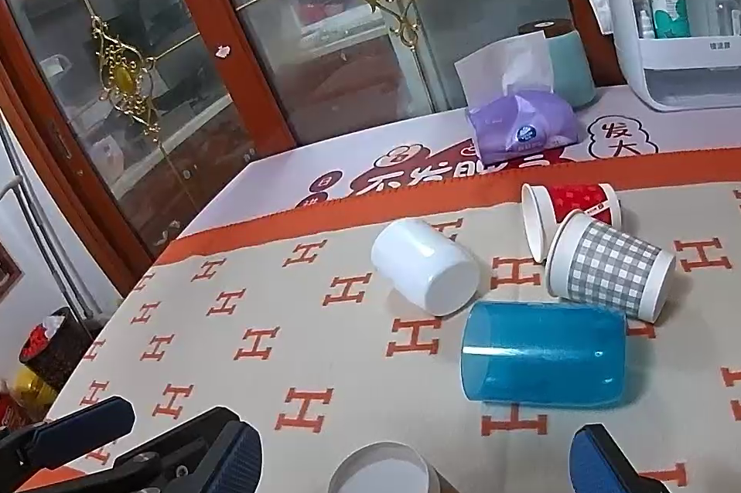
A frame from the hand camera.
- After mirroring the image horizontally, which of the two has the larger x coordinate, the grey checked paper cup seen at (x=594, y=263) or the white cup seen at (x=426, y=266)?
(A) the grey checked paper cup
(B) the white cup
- B
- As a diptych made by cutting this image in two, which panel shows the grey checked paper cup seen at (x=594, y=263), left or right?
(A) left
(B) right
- B
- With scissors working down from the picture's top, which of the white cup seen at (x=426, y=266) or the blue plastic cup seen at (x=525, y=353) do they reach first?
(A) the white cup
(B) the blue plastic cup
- A
